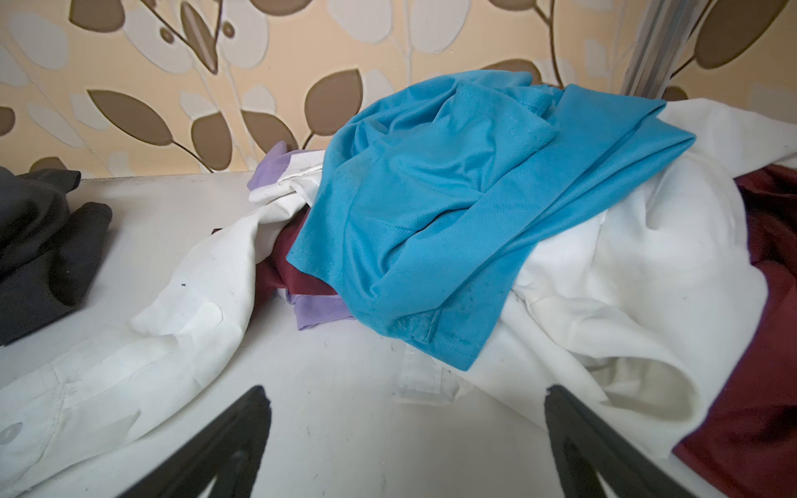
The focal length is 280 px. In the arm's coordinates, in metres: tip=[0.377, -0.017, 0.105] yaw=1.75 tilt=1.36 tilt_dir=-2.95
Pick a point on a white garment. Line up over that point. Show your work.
White garment: pixel (632, 312)
Spot straight below the gripper: (410, 484)
Gap right in the picture: about 0.123 m
Gap up in the picture: about 0.052 m
Picture right, in the arm's axes = (cos(yaw), sin(yaw)) = (cos(1.75), sin(1.75)) = (-0.178, 0.984)
Picture up, in the arm's axes = (-sin(yaw), cos(yaw)) = (-0.984, -0.178)
Move = gap right * picture right + gap up * picture up = 0.123 * (-0.178, 0.984) + 0.052 * (-0.984, -0.178) = (-0.073, 0.112) m
New position = tip + move = (0.377, -0.017) + (-0.073, 0.112) = (0.304, 0.095) m
Length of the move = sqrt((-0.073)^2 + 0.112^2) = 0.134 m
Lined up already (within 0.02 m)? 0.134 >= 0.02, so no
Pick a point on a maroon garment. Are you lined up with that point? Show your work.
Maroon garment: pixel (732, 448)
Spot straight below the gripper: (410, 484)
Gap right in the picture: about 0.163 m
Gap up in the picture: about 0.005 m
Picture right, in the arm's axes = (cos(yaw), sin(yaw)) = (cos(1.75), sin(1.75)) = (-0.178, 0.984)
Picture up, in the arm's axes = (-sin(yaw), cos(yaw)) = (-0.984, -0.178)
Move = gap right * picture right + gap up * picture up = 0.163 * (-0.178, 0.984) + 0.005 * (-0.984, -0.178) = (-0.034, 0.160) m
New position = tip + move = (0.377, -0.017) + (-0.034, 0.160) = (0.343, 0.143) m
Length of the move = sqrt((-0.034)^2 + 0.160^2) = 0.164 m
Lined up (within 0.02 m)? 0.164 >= 0.02, so no
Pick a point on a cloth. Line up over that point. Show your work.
Cloth: pixel (480, 161)
Spot straight below the gripper: (410, 484)
Gap right in the picture: about 0.054 m
Gap up in the picture: about 0.134 m
Picture right, in the arm's axes = (cos(yaw), sin(yaw)) = (cos(1.75), sin(1.75)) = (-0.178, 0.984)
Picture up, in the arm's axes = (-sin(yaw), cos(yaw)) = (-0.984, -0.178)
Move = gap right * picture right + gap up * picture up = 0.054 * (-0.178, 0.984) + 0.134 * (-0.984, -0.178) = (-0.141, 0.029) m
New position = tip + move = (0.377, -0.017) + (-0.141, 0.029) = (0.236, 0.012) m
Length of the move = sqrt((-0.141)^2 + 0.029^2) = 0.144 m
Lined up already (within 0.02 m)? 0.144 >= 0.02, so no
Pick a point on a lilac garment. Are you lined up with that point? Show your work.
Lilac garment: pixel (272, 167)
Spot straight below the gripper: (410, 484)
Gap right in the picture: about -0.170 m
Gap up in the picture: about 0.299 m
Picture right, in the arm's axes = (cos(yaw), sin(yaw)) = (cos(1.75), sin(1.75)) = (-0.178, 0.984)
Picture up, in the arm's axes = (-sin(yaw), cos(yaw)) = (-0.984, -0.178)
Move = gap right * picture right + gap up * picture up = -0.170 * (-0.178, 0.984) + 0.299 * (-0.984, -0.178) = (-0.264, -0.221) m
New position = tip + move = (0.377, -0.017) + (-0.264, -0.221) = (0.113, -0.238) m
Length of the move = sqrt((-0.264)^2 + (-0.221)^2) = 0.344 m
Lined up (within 0.02 m)? 0.344 >= 0.02, so no
